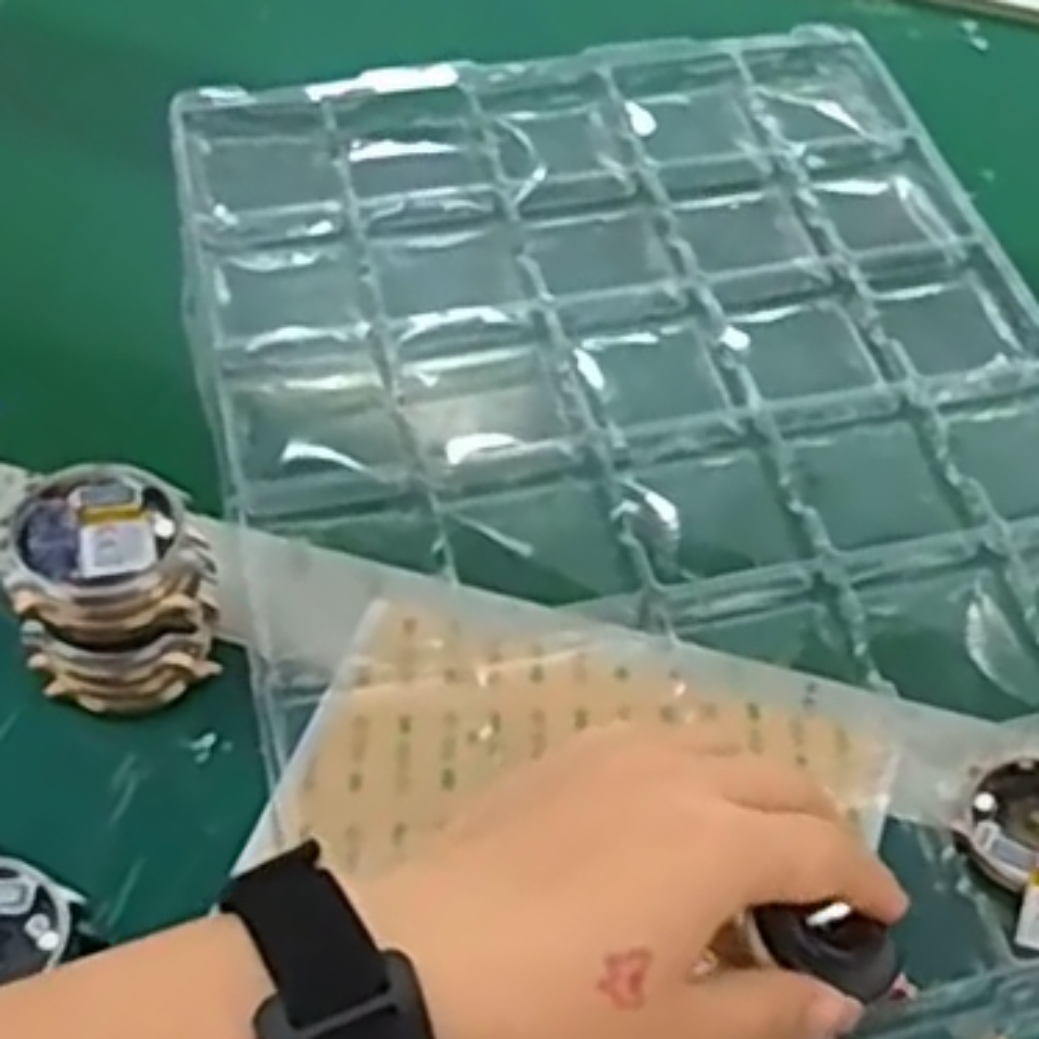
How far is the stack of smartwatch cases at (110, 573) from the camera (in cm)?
44.2
